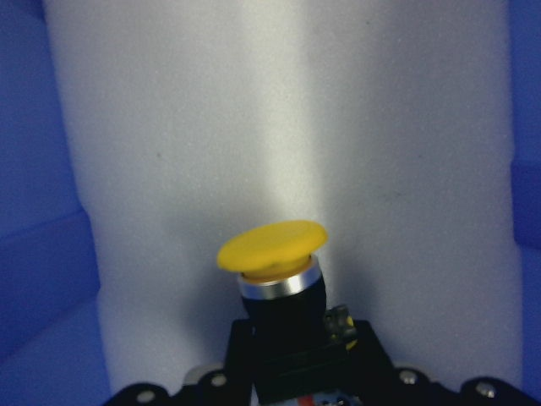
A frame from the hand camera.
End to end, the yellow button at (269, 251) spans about 0.042 m.
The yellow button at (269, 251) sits 0.136 m from the camera.
